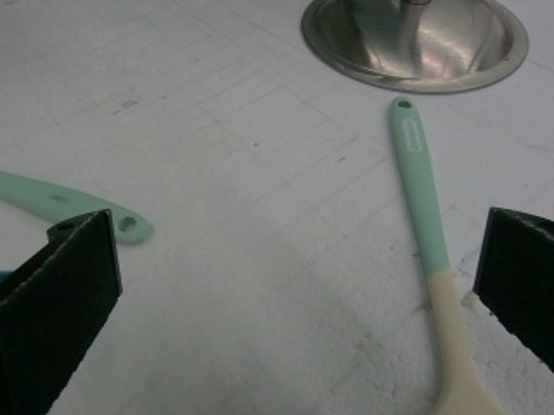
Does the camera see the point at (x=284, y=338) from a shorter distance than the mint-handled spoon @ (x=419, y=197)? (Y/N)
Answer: Y.
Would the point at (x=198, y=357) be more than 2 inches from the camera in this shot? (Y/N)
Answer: Y.
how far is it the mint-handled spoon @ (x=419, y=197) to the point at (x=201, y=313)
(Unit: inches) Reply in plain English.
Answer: The distance of the mint-handled spoon @ (x=419, y=197) from the point at (x=201, y=313) is about 4.1 inches.
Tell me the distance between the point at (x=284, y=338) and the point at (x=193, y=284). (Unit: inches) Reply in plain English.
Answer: Measured in 3D, the distance from the point at (x=284, y=338) to the point at (x=193, y=284) is 1.6 inches.
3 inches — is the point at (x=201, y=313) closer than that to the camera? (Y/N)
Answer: N.
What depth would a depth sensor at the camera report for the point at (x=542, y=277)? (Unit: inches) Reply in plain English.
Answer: From where the picture was taken, the point at (x=542, y=277) is about 2.8 inches away.
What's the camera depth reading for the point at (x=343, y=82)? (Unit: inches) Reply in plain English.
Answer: The camera is separated from the point at (x=343, y=82) by 8.9 inches.
